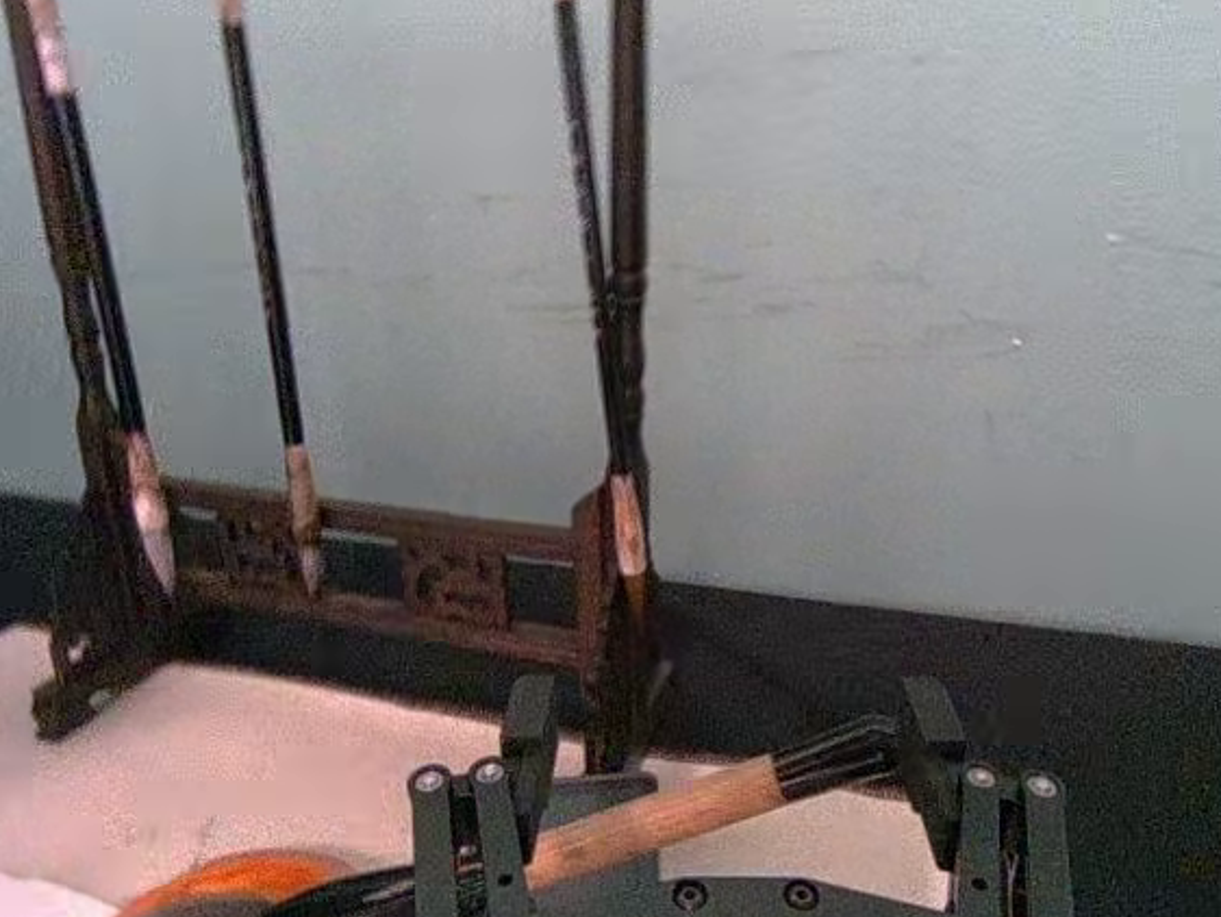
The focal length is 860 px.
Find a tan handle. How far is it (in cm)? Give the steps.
Pixel: (602, 839)
Edges: (641, 797), (659, 849)
Apparent size = sqrt((659 - 641)^2 + (849 - 797)^2) = 55 px
Physical size ≈ 1.4 cm
Distance from the camera = focal length * physical size / apparent size = 860 * 1.4 / 55 = 21.9 cm
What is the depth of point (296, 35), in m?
0.465
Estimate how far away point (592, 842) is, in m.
0.223
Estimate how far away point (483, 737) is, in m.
0.375
